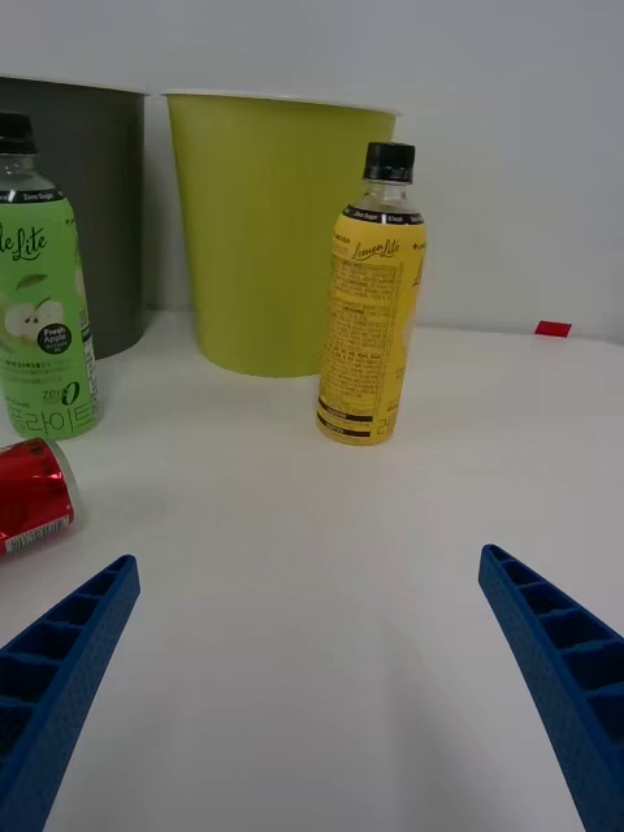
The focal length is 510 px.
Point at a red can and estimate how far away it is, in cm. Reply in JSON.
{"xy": [31, 497], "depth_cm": 25.7}
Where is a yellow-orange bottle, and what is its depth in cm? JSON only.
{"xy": [371, 297], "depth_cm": 33.0}
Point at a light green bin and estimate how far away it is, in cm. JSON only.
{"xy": [272, 229], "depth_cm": 40.9}
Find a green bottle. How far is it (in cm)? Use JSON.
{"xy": [43, 333], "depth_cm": 32.8}
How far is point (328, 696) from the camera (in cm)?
21.8
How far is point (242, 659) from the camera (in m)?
0.230
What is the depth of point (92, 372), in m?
0.374
